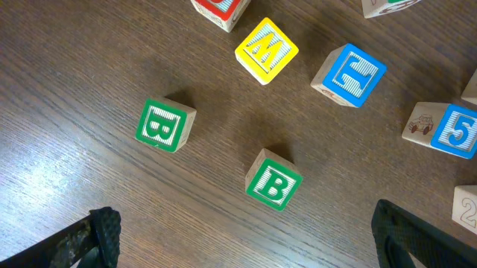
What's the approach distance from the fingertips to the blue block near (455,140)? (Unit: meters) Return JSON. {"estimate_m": 0.068}
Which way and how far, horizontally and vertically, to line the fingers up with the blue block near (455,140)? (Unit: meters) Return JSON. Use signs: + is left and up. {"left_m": -0.142, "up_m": 0.000}
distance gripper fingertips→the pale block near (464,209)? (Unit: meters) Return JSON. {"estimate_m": 0.199}
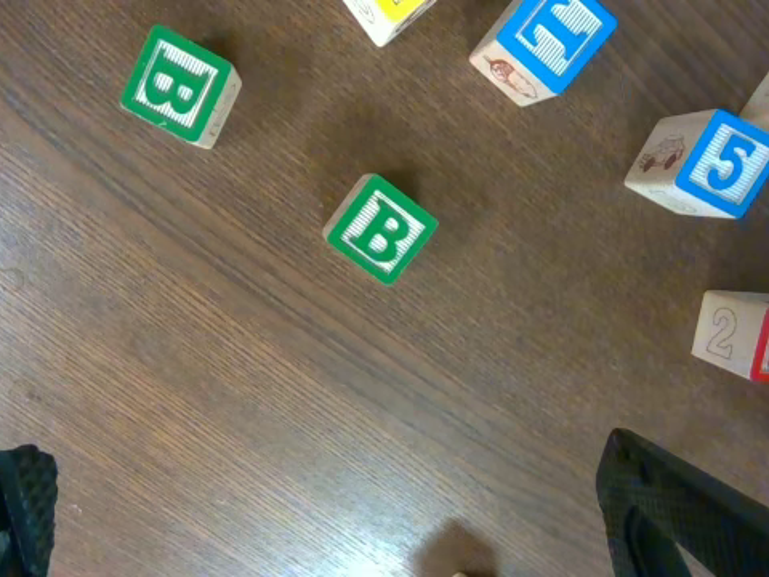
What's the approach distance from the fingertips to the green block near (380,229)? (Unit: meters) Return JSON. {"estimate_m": 0.108}
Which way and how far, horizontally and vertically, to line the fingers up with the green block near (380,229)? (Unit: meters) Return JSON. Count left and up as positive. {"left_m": -0.026, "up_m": 0.009}
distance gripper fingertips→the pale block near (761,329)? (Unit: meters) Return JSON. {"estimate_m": 0.203}
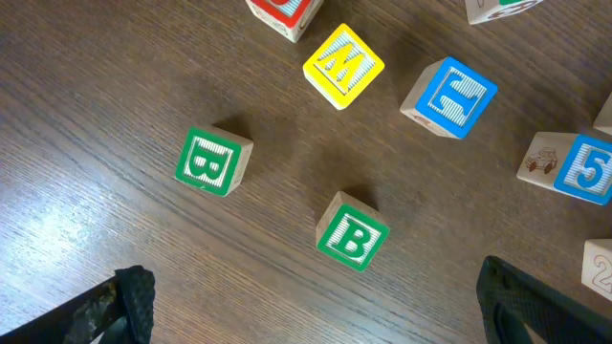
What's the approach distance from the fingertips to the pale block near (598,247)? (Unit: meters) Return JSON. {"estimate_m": 0.076}
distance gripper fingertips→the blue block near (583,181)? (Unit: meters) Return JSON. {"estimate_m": 0.157}
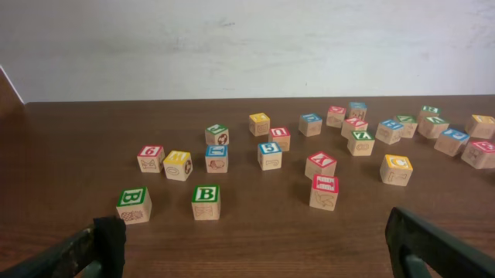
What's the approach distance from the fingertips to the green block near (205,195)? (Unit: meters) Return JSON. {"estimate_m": 0.167}
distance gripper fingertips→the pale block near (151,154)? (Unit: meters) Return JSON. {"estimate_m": 0.310}
